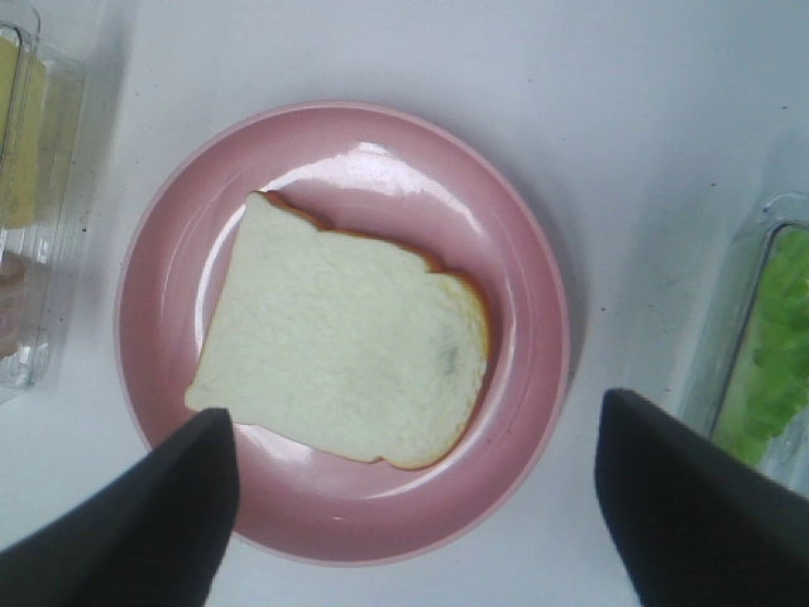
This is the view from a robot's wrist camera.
Measured against the claw, the pink plate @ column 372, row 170 lies left.
The gripper's remaining advance to be level with the pink plate is one hundred ninety-eight millimetres.
As shown by the wrist cam, the gripper reaches the pink plate in aim by moving up.
